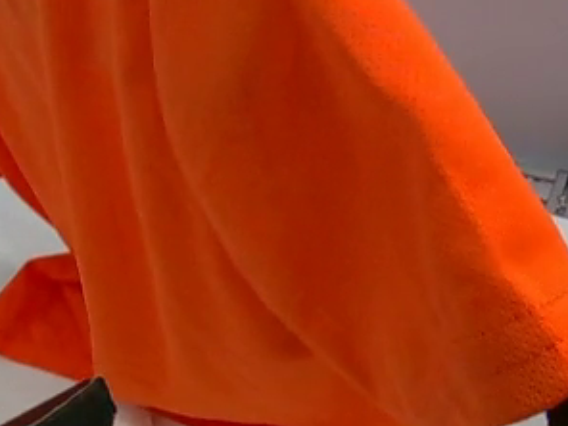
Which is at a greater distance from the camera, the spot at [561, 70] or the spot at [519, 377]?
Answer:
the spot at [561, 70]
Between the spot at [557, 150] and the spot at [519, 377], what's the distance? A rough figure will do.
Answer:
roughly 63 cm
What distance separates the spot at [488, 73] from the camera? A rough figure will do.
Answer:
Looks like 71 cm.
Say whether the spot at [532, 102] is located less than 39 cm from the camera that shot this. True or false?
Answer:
False
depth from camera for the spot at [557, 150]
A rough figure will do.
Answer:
Maybe 71 cm.
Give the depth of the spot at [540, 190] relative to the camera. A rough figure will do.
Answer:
Depth: 69 cm.
